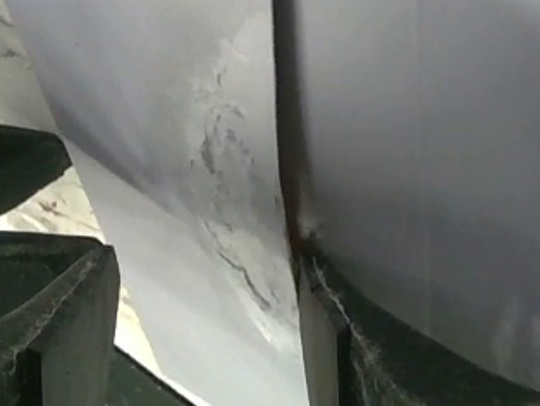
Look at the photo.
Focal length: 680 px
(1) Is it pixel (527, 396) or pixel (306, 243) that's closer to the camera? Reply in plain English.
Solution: In the depth comparison of pixel (527, 396) and pixel (306, 243), the closer one is pixel (527, 396).
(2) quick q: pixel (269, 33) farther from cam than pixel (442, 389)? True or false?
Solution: True.
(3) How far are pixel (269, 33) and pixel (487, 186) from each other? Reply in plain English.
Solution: Going straight from pixel (269, 33) to pixel (487, 186) covers 4.3 cm.
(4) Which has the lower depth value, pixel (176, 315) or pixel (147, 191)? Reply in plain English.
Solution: When pixel (176, 315) and pixel (147, 191) are compared by distance to the camera, the closer is pixel (147, 191).
